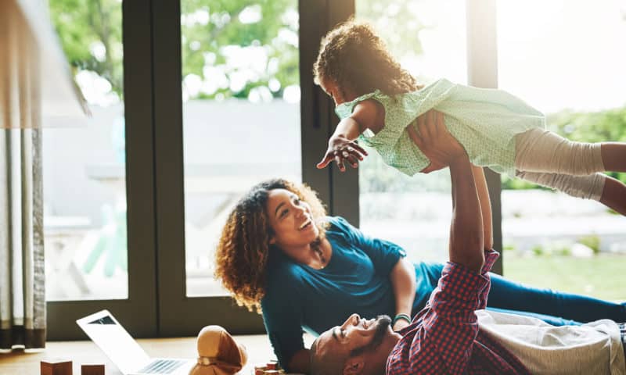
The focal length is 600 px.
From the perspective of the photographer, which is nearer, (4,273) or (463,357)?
(463,357)

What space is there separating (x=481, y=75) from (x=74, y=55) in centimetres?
172

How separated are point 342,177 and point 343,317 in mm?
855

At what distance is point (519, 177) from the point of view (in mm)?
1611

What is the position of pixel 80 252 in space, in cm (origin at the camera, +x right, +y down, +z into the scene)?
(-100, 28, 259)

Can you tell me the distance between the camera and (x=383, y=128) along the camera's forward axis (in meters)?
1.52

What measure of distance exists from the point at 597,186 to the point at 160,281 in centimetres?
173

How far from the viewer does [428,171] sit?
159 cm

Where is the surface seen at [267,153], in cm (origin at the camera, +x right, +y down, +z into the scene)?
(-20, -15, 263)

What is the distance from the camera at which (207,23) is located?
2.54m

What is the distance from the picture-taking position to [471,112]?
1473 millimetres

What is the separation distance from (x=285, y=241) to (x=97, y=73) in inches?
47.9

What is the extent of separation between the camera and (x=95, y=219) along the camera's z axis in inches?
102

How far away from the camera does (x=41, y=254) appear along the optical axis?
2.35 metres

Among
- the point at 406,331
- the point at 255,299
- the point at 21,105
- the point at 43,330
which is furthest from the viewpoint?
the point at 43,330

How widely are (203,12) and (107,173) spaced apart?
797mm

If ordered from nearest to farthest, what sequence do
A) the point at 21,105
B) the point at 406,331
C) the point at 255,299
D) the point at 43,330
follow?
the point at 21,105, the point at 406,331, the point at 255,299, the point at 43,330

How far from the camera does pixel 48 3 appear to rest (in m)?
2.46

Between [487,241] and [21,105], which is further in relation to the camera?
[487,241]

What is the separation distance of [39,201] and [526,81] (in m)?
2.45

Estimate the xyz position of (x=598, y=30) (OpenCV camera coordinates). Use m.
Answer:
(1.57, -0.87, 3.32)

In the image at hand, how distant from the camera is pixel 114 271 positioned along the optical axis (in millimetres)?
2574
